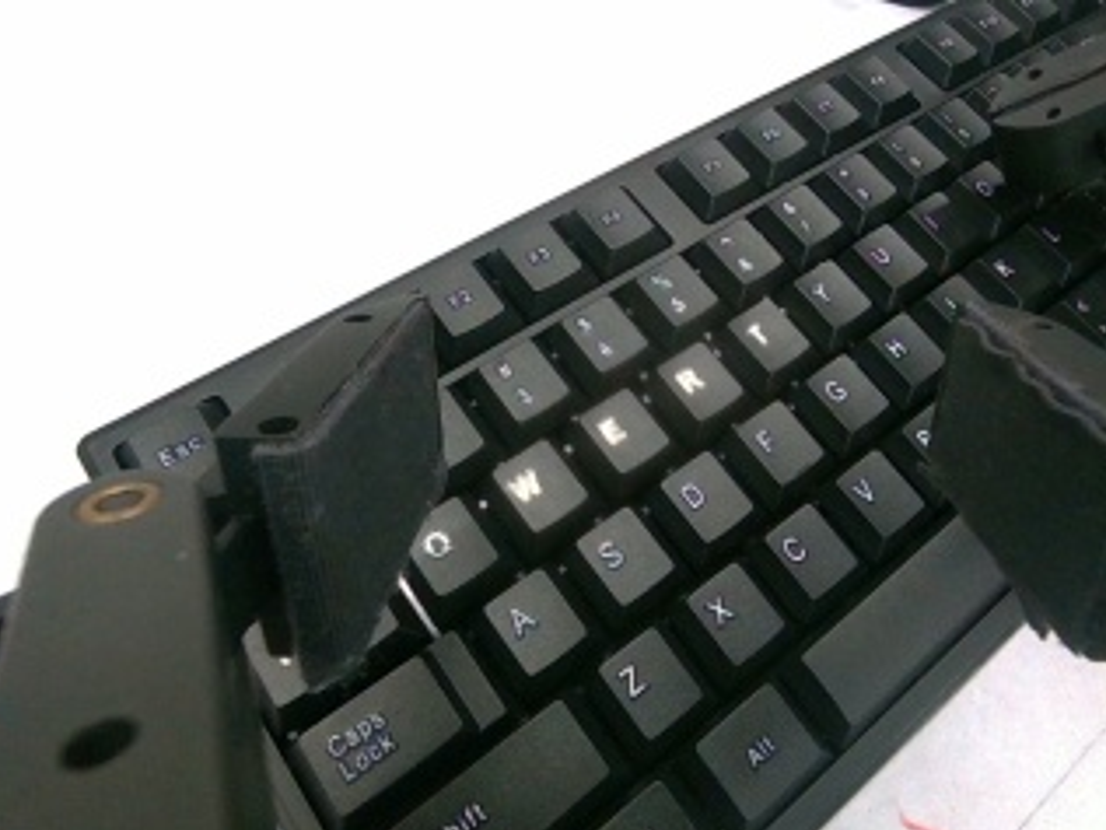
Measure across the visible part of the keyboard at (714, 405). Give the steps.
Real size ~ 12.9 cm
Opposite edges: (524, 214), (977, 668)
Apparent size = sqrt((977 - 524)**2 + (668 - 214)**2) = 641 px
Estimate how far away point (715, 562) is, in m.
0.140
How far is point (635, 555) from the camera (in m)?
0.134
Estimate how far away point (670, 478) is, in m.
0.140
